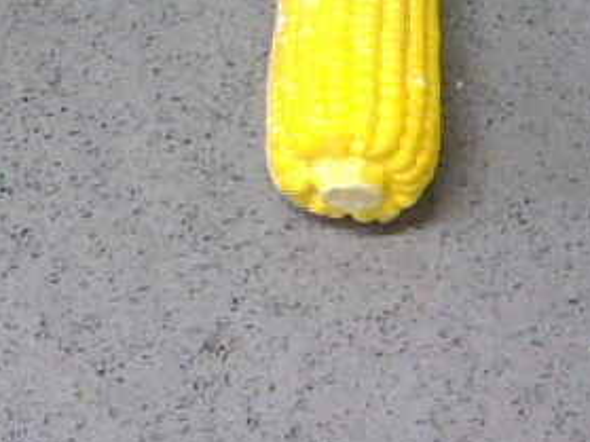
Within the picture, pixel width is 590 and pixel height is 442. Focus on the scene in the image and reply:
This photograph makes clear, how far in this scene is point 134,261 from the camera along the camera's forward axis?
1.030ft

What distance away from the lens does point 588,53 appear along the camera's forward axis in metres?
0.352

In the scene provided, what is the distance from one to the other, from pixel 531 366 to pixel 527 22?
0.135 m

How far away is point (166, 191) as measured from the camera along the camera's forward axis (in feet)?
1.079

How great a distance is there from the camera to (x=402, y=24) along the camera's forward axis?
0.309 m

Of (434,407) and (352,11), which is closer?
(434,407)

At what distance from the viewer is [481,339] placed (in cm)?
29.1

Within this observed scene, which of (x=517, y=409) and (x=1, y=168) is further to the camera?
(x=1, y=168)

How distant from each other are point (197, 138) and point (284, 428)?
10.7cm

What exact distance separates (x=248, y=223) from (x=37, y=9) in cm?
12.0

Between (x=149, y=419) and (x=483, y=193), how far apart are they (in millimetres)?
122

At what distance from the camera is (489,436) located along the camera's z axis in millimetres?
273

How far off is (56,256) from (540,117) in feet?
0.519

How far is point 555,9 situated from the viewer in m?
0.365

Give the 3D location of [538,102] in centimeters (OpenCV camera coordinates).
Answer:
(8.0, -3.9, 34.1)

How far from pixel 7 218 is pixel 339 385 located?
0.116m

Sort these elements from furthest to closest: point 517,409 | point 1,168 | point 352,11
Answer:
point 1,168 → point 352,11 → point 517,409

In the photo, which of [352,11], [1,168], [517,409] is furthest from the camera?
[1,168]

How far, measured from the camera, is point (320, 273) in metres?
0.307

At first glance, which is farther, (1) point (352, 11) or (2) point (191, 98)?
(2) point (191, 98)

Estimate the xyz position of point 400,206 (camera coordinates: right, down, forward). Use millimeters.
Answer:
(31, -4, 301)

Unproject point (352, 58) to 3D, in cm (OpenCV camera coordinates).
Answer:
(1.6, -4.6, 29.8)

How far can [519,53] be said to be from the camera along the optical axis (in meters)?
0.354
